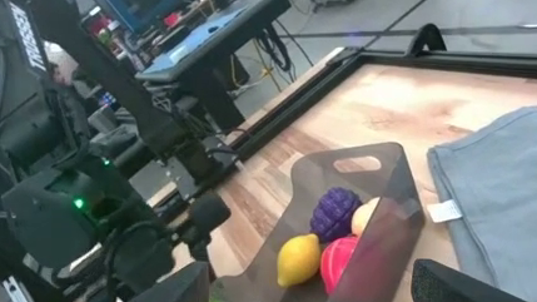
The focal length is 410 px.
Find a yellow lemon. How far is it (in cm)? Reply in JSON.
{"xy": [298, 257], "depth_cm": 40.9}
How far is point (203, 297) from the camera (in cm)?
9.6
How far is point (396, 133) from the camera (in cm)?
54.5
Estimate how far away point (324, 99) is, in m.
0.76
